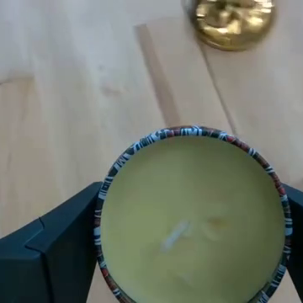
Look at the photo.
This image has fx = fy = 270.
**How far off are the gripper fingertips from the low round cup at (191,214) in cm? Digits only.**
2.1

